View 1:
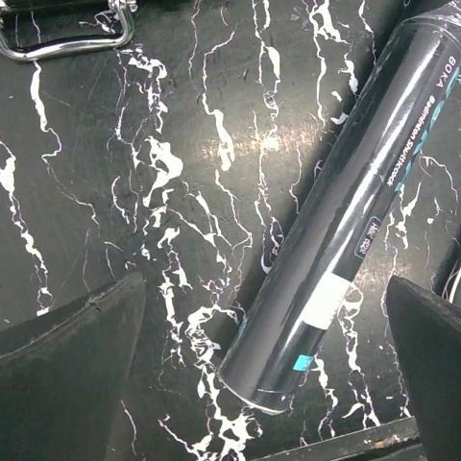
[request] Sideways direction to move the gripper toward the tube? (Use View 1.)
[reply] Right
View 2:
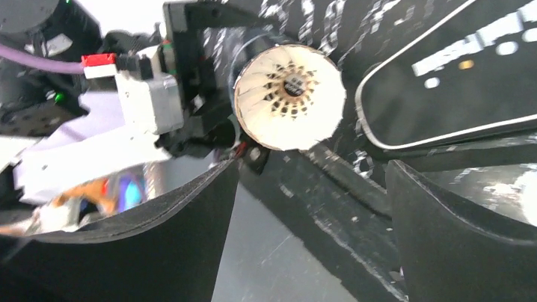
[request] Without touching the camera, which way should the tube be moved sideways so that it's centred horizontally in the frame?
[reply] Right
